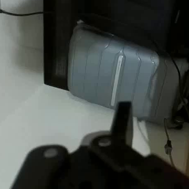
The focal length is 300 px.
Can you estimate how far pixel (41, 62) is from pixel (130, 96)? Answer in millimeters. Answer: 454 mm
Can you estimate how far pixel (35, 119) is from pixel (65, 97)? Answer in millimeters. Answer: 198 mm
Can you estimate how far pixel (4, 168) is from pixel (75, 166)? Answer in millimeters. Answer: 1054 mm
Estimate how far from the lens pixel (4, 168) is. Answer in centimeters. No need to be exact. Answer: 111 cm
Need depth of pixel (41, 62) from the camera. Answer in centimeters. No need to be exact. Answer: 149 cm
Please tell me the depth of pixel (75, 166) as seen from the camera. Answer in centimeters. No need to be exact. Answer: 11 cm
